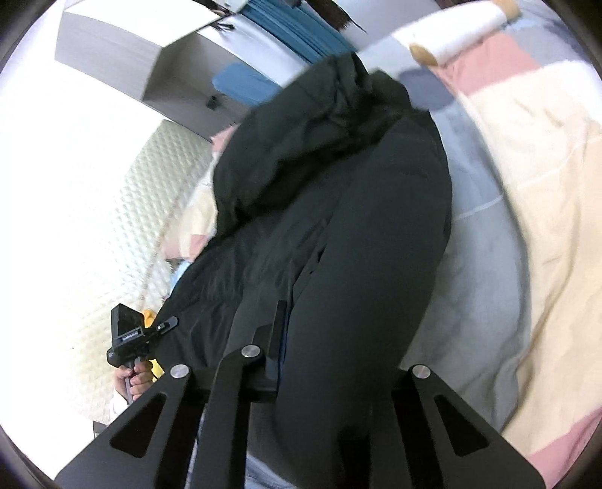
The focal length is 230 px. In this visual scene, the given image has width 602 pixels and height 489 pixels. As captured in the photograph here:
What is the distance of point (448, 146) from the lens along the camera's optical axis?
216 mm

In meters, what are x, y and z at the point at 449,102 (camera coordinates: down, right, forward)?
(-0.210, 0.218, 0.231)

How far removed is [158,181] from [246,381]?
1288mm

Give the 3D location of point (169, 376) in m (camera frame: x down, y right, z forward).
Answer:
(0.045, -0.045, 0.063)

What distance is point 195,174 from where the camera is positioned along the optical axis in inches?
47.12

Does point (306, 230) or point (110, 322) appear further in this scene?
point (110, 322)

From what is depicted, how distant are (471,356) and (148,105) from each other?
1.760 metres

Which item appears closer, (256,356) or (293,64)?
(256,356)

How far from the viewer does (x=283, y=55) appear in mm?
1408

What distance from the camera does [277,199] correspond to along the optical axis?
383 mm

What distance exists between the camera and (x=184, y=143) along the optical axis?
1176 millimetres

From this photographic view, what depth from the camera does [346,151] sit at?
0.291 metres

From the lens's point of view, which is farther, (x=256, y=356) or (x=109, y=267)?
(x=109, y=267)

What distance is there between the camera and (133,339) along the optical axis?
0.287 meters

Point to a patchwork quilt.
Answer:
(534, 210)

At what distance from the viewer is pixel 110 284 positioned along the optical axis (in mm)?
817

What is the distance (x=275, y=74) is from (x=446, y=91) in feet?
4.862

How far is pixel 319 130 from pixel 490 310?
0.282m
